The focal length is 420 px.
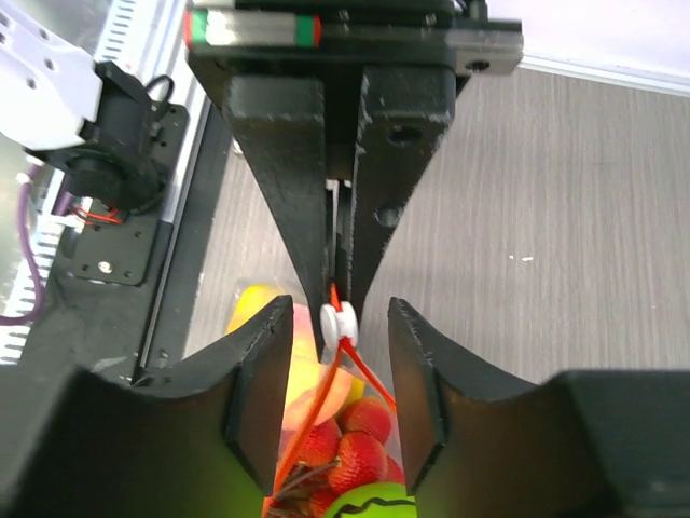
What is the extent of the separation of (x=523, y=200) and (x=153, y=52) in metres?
0.45

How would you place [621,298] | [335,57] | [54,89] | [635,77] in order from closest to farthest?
1. [335,57]
2. [54,89]
3. [621,298]
4. [635,77]

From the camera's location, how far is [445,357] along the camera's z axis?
0.09 metres

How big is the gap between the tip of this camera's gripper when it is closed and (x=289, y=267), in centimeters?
28.3

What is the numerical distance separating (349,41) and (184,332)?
0.37 metres

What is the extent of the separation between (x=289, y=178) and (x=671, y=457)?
101mm

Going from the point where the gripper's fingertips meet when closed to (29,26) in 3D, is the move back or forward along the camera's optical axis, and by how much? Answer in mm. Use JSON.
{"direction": "forward", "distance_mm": 96}

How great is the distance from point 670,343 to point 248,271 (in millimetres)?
445

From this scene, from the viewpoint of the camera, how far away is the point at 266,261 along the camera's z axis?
426mm

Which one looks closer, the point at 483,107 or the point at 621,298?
the point at 621,298

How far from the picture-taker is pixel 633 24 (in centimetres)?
51.6

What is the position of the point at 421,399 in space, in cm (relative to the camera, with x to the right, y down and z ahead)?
(1.5, 2.9, 8.6)

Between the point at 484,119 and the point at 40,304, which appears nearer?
the point at 40,304

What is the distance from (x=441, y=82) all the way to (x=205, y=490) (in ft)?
0.30

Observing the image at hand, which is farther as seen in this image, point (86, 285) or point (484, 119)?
point (484, 119)

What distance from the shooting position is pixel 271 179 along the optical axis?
0.380 ft

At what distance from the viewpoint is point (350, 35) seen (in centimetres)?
9.4

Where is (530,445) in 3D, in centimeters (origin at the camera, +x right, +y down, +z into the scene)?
(1.9, 1.9, 4.4)

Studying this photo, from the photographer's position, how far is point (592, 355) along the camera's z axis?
42.9cm

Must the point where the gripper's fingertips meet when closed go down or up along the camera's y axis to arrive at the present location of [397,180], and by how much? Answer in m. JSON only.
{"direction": "up", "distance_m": 0.039}

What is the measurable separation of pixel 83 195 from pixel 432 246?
0.33 meters

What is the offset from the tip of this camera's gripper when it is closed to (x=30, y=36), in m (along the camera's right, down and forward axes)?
(-0.182, -0.148, 0.095)

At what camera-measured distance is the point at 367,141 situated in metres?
0.10

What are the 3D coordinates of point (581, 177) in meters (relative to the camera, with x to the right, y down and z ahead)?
(0.269, -0.093, 0.480)

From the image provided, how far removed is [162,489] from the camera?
54mm

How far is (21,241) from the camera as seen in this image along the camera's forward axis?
1.299 feet

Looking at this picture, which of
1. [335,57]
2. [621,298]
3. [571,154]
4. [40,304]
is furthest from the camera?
[571,154]
